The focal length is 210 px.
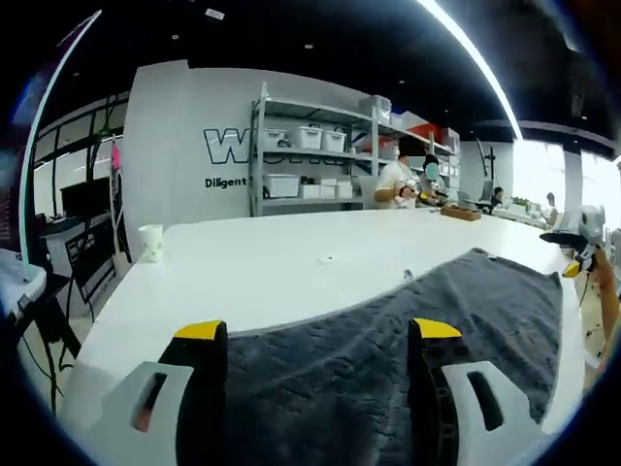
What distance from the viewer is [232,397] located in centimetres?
12.0

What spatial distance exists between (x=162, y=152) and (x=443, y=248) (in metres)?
2.678

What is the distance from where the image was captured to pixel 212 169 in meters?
2.191

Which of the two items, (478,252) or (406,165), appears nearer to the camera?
(478,252)

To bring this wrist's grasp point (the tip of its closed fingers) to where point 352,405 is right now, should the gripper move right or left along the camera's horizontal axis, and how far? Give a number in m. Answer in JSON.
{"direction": "right", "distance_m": 0.034}

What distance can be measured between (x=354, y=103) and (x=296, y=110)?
4.471 feet

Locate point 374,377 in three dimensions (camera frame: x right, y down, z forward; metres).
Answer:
(0.055, 0.133, 0.150)

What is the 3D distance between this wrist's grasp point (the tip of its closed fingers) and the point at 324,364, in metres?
0.088

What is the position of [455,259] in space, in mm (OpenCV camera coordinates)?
(360, 69, 432)

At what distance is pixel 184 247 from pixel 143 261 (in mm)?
140

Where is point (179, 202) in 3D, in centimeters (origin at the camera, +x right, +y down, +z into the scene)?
(-161.6, -36.2, 205.1)

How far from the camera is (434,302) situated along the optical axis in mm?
263

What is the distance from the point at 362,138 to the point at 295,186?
1.596 meters

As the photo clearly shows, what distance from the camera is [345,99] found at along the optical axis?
2810 millimetres

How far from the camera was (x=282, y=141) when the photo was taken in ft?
6.402

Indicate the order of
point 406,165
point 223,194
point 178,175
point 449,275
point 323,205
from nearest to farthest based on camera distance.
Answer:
point 449,275
point 406,165
point 178,175
point 223,194
point 323,205

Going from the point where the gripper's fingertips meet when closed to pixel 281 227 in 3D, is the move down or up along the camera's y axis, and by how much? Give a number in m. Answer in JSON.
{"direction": "up", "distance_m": 0.069}

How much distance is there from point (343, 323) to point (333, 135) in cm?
230.8

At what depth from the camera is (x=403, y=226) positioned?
0.816m

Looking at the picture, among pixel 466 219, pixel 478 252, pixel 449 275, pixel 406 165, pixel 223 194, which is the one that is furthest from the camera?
pixel 223 194

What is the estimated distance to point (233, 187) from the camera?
7.810 feet

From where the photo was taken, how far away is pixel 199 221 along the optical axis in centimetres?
225.4

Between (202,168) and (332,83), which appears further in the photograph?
(332,83)

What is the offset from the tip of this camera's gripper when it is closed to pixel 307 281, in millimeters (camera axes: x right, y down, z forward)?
(-10, 35, 231)

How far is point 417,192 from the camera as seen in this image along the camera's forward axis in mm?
1290

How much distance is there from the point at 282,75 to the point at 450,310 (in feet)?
10.453
